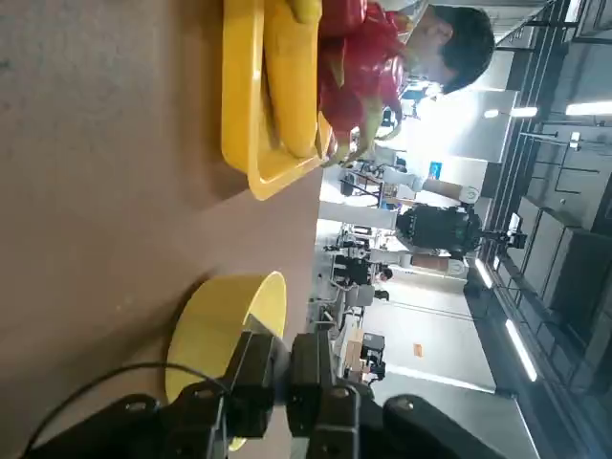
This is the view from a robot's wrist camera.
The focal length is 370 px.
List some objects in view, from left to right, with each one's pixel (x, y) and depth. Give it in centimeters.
yellow bowl: [207, 334]; 21.1 cm
yellow plastic tray: [251, 144]; 22.5 cm
yellow banana: [290, 46]; 25.6 cm
cardboard box: [352, 360]; 256.0 cm
cardboard box: [357, 335]; 265.3 cm

